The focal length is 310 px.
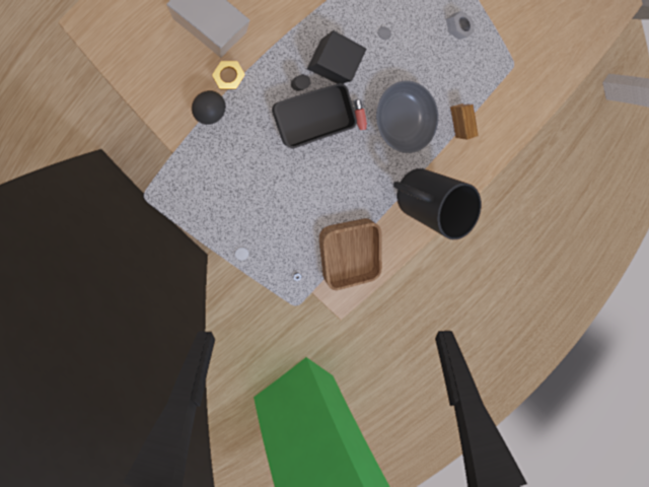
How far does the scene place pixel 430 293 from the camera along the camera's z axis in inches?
69.64

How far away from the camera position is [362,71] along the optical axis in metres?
0.366

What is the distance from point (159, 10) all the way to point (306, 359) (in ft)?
5.387

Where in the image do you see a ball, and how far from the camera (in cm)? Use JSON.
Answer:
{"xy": [208, 108], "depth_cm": 29.5}

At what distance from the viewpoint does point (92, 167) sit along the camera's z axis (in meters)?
0.813

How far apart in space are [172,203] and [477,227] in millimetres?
1727

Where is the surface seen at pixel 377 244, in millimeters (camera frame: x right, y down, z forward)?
(77, 1, 452)

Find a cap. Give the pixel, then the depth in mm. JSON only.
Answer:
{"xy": [300, 82], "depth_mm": 326}

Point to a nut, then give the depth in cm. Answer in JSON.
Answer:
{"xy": [227, 66], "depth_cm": 30.4}

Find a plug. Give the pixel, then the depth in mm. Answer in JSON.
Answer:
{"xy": [360, 115], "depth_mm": 376}

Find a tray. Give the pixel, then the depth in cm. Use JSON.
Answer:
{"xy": [314, 116], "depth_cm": 36.9}

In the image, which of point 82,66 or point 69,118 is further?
point 69,118

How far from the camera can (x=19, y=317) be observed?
0.993ft

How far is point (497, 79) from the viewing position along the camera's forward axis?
429mm

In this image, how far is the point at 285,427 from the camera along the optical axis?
1.365m

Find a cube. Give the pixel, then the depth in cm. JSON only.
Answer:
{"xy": [337, 58], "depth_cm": 30.9}

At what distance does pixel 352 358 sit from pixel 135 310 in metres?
1.416

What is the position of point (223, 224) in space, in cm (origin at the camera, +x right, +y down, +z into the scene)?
(-13.0, -2.4, 38.9)

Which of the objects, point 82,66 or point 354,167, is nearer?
point 354,167

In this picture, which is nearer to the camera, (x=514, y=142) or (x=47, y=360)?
(x=47, y=360)

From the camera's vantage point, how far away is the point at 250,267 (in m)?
0.423

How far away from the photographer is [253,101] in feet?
1.123

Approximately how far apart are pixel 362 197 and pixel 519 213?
1.839 m
